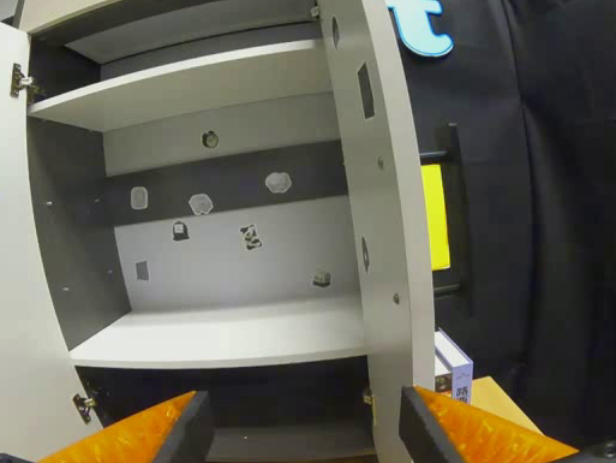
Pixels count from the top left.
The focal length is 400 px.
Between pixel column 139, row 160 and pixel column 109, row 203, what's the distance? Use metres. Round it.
0.13 m
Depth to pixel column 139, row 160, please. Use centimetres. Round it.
75 cm
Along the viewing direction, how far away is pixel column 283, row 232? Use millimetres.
761 mm
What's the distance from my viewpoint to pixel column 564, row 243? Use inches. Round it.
34 in
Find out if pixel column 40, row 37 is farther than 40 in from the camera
no
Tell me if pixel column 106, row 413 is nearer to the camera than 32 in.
yes
